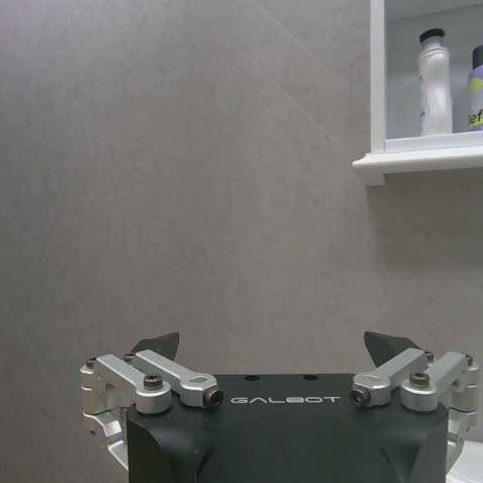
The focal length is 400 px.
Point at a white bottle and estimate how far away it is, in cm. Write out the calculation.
Pixel: (433, 56)
Edges: (432, 29), (437, 133)
Apparent size = √((437 - 432)² + (133 - 29)²) = 104 px
True size ≈ 13.7 cm
Distance = focal length × true size / apparent size = 400 × 13.7 / 104 = 52.7 cm
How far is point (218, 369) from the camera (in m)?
0.70
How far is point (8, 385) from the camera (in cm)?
90.7
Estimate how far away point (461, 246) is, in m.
0.56
